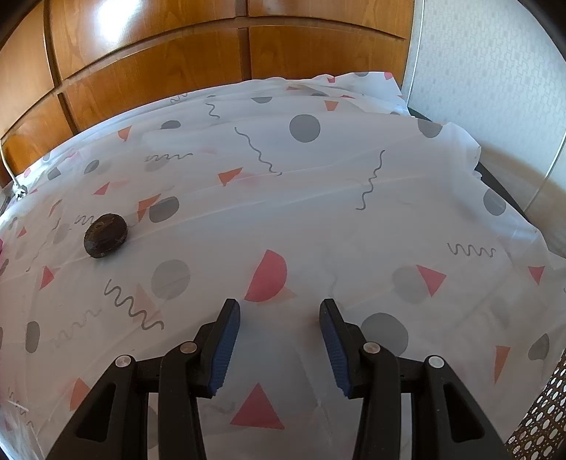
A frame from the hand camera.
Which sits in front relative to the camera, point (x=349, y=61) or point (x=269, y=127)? In the depth comparison of point (x=349, y=61) and point (x=269, y=127), the closer one is point (x=269, y=127).
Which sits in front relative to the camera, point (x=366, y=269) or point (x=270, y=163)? In the depth comparison of point (x=366, y=269) and point (x=270, y=163), the closer one is point (x=366, y=269).
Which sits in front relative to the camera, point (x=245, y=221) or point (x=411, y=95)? In the depth comparison of point (x=245, y=221) and point (x=411, y=95), the closer one is point (x=245, y=221).
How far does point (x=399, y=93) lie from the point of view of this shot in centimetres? The distance from the camera to point (x=399, y=93) is 32.0 centimetres.
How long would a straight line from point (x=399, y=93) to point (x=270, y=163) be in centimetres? As the crow flies, point (x=399, y=93) to point (x=270, y=163) is 31.1 centimetres.
